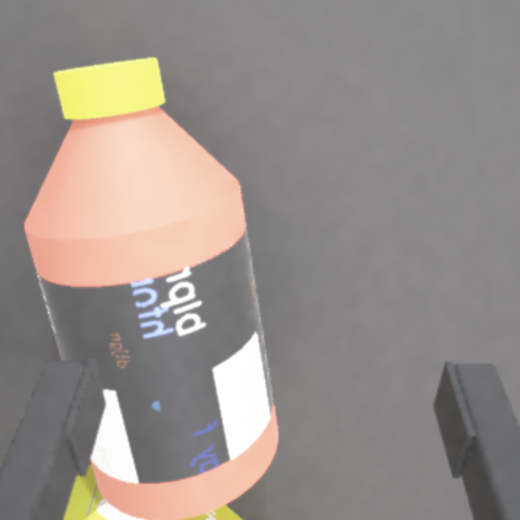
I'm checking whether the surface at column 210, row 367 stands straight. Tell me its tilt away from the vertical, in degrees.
roughly 59 deg
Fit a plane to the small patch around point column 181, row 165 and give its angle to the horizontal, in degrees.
roughly 59 deg
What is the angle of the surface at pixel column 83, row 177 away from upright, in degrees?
roughly 48 deg
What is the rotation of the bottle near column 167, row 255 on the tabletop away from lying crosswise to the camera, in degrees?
roughly 82 deg
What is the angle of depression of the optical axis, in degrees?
roughly 67 deg
